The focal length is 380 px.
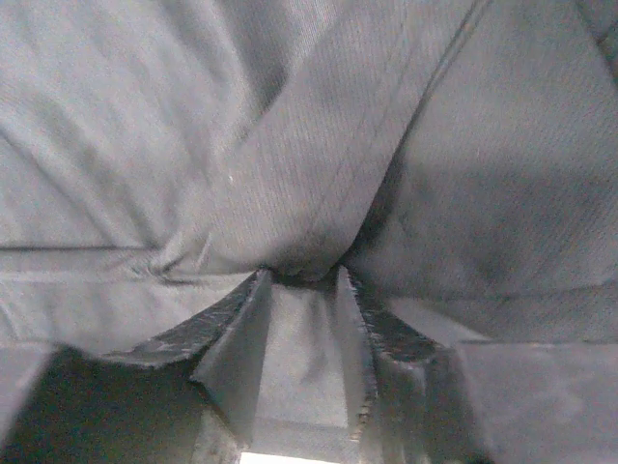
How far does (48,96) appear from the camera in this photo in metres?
0.151

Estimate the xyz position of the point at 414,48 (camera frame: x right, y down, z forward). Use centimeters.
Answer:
(3.0, -5.5, 11.4)

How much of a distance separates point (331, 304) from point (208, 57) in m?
0.104

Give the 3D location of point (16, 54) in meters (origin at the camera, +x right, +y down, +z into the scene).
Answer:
(-0.117, -0.069, 0.147)

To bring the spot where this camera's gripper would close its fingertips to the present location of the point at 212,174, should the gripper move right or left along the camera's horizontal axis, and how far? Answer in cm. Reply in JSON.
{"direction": "left", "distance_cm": 3.5}

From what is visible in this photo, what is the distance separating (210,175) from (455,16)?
0.323ft

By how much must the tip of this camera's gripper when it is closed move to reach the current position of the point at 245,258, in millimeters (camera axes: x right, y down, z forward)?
(-23, -7, 4)

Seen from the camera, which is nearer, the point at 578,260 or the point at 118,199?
the point at 578,260

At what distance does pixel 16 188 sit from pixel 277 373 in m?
0.150

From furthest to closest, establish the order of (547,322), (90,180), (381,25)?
(90,180)
(547,322)
(381,25)

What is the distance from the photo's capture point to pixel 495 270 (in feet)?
0.439

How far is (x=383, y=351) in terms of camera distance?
0.069 metres

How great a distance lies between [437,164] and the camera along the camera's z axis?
125 mm

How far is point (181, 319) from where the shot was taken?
0.592 feet

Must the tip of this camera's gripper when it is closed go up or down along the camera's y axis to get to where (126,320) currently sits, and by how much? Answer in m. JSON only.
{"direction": "down", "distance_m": 0.027}

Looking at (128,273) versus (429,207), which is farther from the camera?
(128,273)

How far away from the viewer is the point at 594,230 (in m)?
0.121

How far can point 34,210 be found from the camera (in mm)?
178

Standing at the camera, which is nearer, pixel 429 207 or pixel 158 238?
pixel 429 207

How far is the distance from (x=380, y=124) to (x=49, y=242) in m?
0.168

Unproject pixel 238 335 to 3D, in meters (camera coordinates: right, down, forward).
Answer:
(-0.019, 0.025, 0.090)

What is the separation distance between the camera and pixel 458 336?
0.148 metres

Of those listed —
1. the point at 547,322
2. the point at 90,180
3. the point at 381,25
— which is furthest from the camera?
the point at 90,180

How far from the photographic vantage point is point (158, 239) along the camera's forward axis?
6.51 inches

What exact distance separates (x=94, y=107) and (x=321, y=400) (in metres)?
0.161

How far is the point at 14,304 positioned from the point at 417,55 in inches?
9.47

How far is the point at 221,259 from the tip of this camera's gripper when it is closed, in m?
0.036
